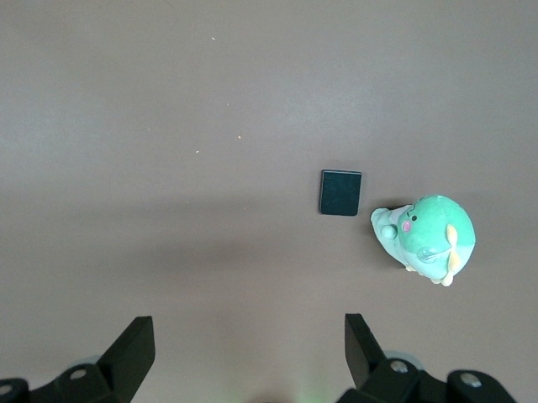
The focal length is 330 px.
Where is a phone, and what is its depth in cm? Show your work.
Position in the image: (340, 191)
Endpoints: (337, 215), (341, 170)
Size in the image = √((341 - 337)² + (215 - 170)²) = 45 px
True size ≈ 8.4 cm
Distance from the camera = focal length × true size / size in the image = 330 × 8.4 / 45 = 61.6 cm
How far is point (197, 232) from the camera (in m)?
0.63
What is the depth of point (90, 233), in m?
0.64
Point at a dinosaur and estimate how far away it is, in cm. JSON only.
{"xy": [424, 238], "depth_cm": 45.5}
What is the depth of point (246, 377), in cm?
68.2
